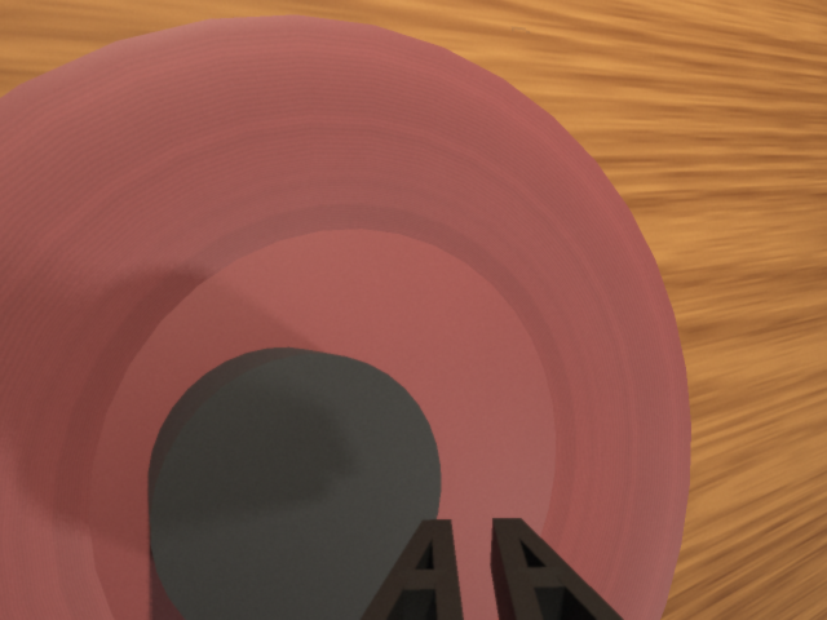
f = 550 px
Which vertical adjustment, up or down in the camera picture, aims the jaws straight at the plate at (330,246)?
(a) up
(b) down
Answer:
a
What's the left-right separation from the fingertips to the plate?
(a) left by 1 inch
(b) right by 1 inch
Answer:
a
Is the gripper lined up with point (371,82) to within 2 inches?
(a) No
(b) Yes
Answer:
a
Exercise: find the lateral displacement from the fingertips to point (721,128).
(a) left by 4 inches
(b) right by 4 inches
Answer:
b
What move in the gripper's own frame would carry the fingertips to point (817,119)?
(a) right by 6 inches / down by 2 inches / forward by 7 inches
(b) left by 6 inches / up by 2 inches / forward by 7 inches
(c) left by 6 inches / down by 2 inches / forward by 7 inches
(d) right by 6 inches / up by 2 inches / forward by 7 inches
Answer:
d
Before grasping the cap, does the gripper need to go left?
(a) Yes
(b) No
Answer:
a
